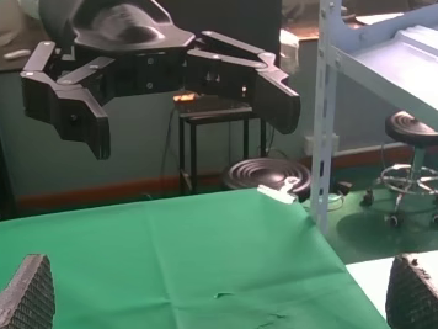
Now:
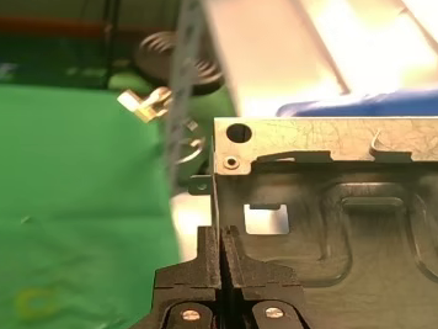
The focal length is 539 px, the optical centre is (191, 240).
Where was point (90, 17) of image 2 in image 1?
[169, 171]
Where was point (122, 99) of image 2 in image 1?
[261, 189]
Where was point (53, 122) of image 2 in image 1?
[208, 220]
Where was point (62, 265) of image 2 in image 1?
[264, 327]
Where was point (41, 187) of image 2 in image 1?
[219, 270]
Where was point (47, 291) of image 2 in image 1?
out of view
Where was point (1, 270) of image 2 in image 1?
out of view
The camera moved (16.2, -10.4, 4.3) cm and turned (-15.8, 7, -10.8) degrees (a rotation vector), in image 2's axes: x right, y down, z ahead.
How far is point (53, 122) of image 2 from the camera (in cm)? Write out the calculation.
Same point in image 1: (208, 220)
Lens distortion: small
Corrected for the turn = (208, 220) rotated by (15.8, -7, 10.8) degrees = (159, 63)
Parallax in x = 159 − 53 = 106 px
Pixels from centre = 159 − 191 = -32 px
Depth = (focal length × move right − pixels from centre × move ahead) / parallax = (539 × 16.2 − (-32) × 4.3) / 106 = (8731.8 − (-137.6)) / 106 = 8869.4 / 106 = 83.7 cm
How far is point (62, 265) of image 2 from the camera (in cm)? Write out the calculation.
Same point in image 1: (264, 327)
Lens distortion: small
Corrected for the turn = (264, 327) rotated by (15.8, -7, 10.8) degrees = (194, 184)
Parallax in x = 194 − 62 = 132 px
Pixels from centre = 194 − 191 = 3 px
Depth = (focal length × move right − pixels from centre × move ahead) / parallax = (539 × 16.2 − 3 × 4.3) / 132 = (8731.8 − 12.9) / 132 = 8718.9 / 132 = 66.1 cm
